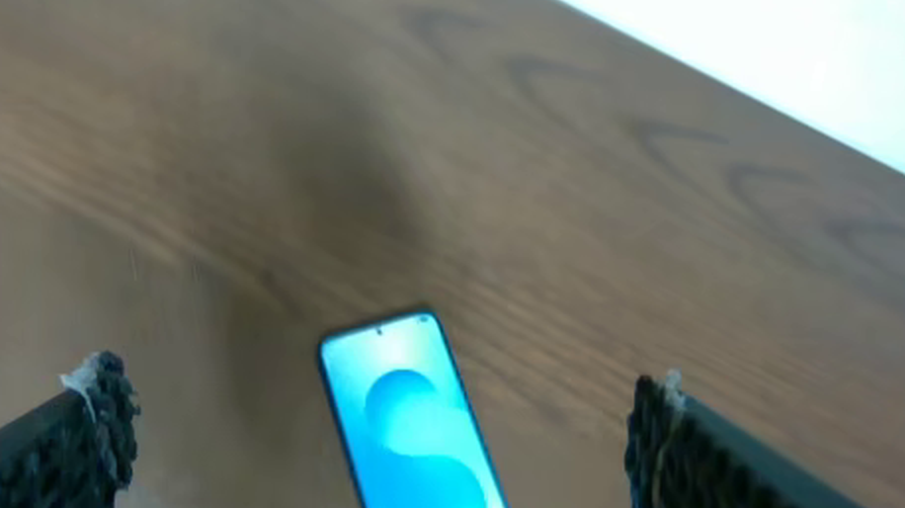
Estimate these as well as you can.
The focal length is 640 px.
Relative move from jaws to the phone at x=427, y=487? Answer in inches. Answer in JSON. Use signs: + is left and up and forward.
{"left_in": -0.8, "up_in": -8.2, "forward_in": 6.2}

